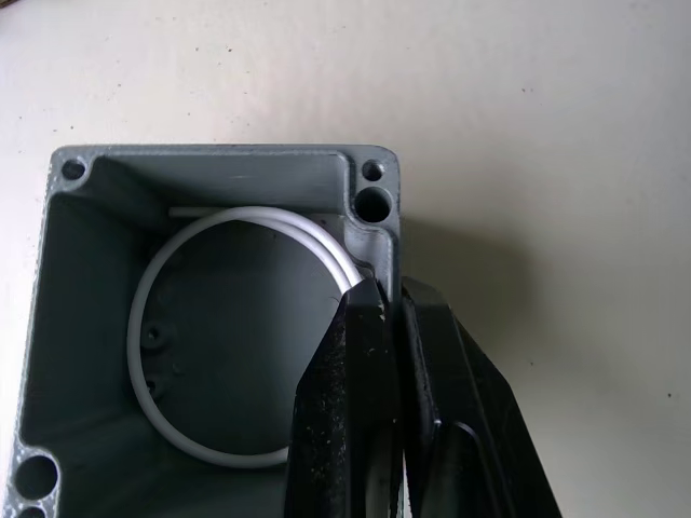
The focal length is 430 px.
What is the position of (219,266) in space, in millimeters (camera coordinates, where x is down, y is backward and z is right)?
(2, -111, -33)

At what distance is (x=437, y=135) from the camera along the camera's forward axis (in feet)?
0.422

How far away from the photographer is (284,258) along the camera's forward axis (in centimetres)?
11.0

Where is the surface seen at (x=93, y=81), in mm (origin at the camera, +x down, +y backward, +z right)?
(-58, -136, -83)

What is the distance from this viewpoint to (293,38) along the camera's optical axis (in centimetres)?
13.8

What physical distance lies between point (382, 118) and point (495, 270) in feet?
0.187

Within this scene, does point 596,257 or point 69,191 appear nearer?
point 69,191

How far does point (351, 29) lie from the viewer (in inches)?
5.41

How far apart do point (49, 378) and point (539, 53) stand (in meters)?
0.158

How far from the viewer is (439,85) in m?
0.131

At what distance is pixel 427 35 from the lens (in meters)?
0.134

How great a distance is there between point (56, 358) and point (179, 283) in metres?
0.033

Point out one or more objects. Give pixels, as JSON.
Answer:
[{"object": "thin white ring", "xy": [204, 324]}]

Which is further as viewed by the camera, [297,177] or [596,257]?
[596,257]

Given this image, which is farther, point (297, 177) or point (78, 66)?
point (78, 66)

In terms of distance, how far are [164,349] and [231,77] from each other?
8.7 centimetres

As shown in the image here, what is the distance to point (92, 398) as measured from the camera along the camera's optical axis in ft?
0.298

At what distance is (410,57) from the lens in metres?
0.133
